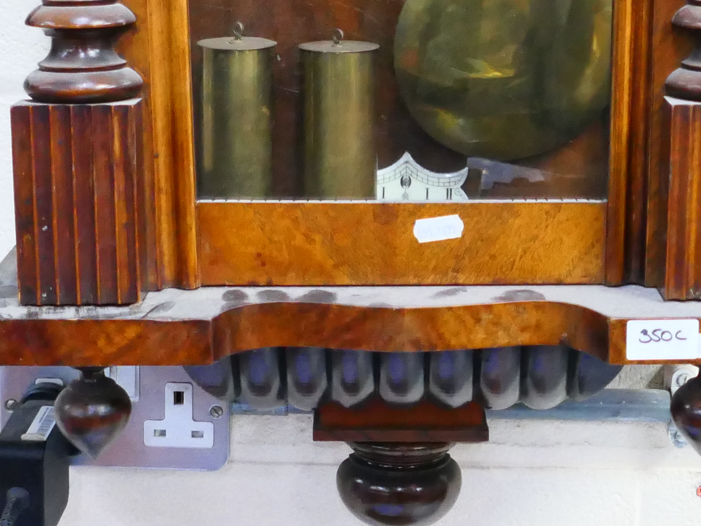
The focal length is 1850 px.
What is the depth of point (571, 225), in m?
1.00
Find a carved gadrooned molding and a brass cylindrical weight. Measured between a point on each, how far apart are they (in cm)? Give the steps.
Carved gadrooned molding: pixel (408, 378), depth ~ 101.4 cm
Brass cylindrical weight: pixel (236, 117), depth ~ 100.5 cm
Difference in the image plane ~ 17.1 cm
Depth difference = 101.4 - 100.5 = 0.9 cm
Total distance = sqrt(difference in the image plane**2 + depth difference**2) = sqrt(17.1**2 + 0.9**2) = 17.1 cm
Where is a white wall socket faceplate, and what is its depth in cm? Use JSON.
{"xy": [149, 418], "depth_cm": 121.8}
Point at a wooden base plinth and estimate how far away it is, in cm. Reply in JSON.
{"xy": [78, 202], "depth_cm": 95.8}
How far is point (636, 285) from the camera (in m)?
1.00
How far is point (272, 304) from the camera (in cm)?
97.4
